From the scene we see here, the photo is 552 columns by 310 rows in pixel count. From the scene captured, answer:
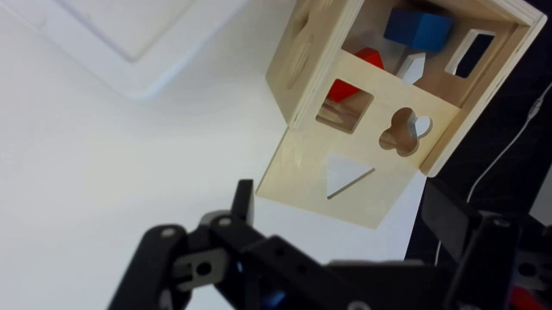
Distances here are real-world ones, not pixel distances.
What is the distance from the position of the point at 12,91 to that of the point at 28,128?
38 millimetres

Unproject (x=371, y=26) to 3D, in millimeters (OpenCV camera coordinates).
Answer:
(100, -138, 337)

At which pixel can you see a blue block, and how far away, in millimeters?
[418,30], 285 millimeters

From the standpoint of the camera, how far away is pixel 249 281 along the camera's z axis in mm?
96

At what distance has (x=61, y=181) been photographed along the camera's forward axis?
13.80 inches

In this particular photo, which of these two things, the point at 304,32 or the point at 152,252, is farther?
the point at 304,32

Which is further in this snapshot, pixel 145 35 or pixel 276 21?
pixel 276 21

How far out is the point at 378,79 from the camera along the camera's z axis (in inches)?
9.20

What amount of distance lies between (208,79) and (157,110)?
65 millimetres

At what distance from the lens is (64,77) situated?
0.310 metres

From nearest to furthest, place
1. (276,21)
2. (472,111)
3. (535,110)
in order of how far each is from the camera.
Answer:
(472,111) < (276,21) < (535,110)

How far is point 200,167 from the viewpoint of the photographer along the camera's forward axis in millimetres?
380

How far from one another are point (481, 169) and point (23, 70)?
1.656 metres

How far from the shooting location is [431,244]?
1.635 meters

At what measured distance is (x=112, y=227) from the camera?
1.269ft

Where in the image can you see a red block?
(370, 57)

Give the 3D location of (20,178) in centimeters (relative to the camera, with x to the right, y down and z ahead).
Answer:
(-27.7, 2.4, 34.0)

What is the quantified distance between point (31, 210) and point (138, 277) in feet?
1.192

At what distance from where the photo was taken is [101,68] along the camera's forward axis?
0.660ft
